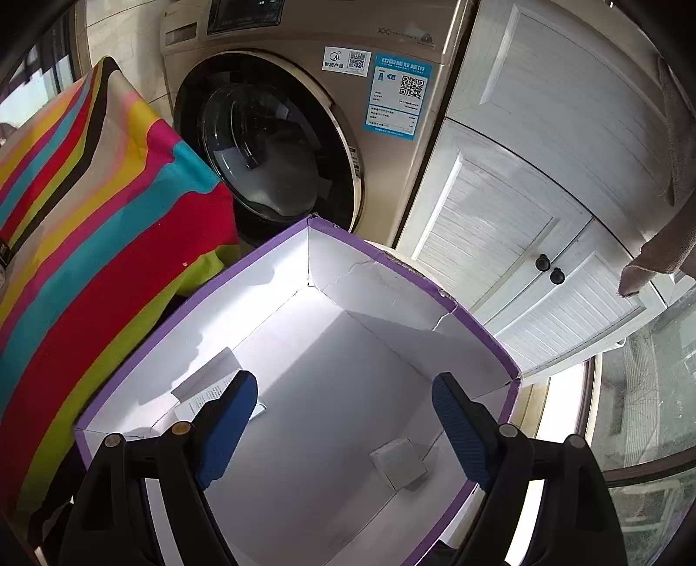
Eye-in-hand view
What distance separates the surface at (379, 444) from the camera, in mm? 236 mm
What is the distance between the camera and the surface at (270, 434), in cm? 23.1 cm
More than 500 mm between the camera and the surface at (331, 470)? No
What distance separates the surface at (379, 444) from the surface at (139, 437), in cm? 25.0 cm
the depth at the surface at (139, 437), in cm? 19.1 cm
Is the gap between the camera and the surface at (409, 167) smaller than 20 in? Yes
